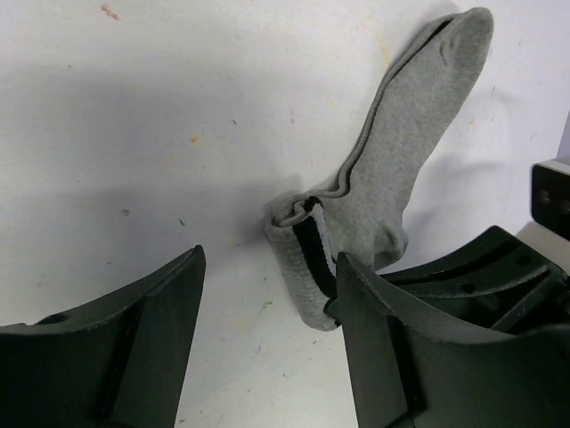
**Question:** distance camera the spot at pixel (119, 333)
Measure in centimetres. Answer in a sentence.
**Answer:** The range from the camera to the spot at pixel (119, 333) is 7.5 centimetres.

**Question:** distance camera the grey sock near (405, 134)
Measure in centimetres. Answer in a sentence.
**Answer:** The range from the camera to the grey sock near (405, 134) is 24.1 centimetres.

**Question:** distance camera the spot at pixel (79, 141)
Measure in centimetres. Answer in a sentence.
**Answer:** The range from the camera to the spot at pixel (79, 141) is 13.0 centimetres.

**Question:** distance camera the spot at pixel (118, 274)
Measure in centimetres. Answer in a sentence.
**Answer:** The range from the camera to the spot at pixel (118, 274) is 15.1 centimetres.

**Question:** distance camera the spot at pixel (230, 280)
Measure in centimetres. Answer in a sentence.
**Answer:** The range from the camera to the spot at pixel (230, 280) is 19.1 centimetres.

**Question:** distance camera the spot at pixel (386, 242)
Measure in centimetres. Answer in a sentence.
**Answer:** The range from the camera to the spot at pixel (386, 242) is 25.1 centimetres.

